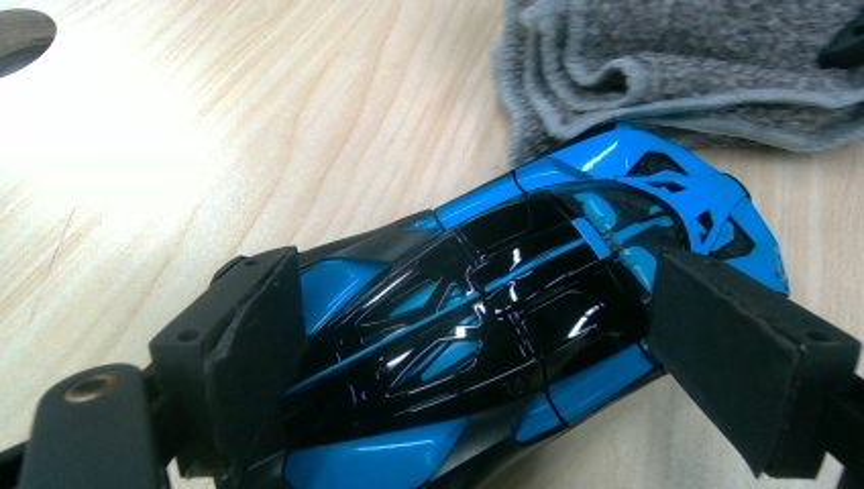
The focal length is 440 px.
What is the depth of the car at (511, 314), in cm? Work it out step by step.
Real size ≈ 6.3 cm
Edge pixels: (464, 196), (559, 432)
Size in pixels = √((559 − 464)² + (432 − 196)²) = 254 px
Distance = focal length × real size / size in pixels = 440 × 6.3 / 254 = 10.9 cm
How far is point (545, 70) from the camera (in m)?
0.160
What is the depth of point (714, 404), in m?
0.074
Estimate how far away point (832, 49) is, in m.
0.144
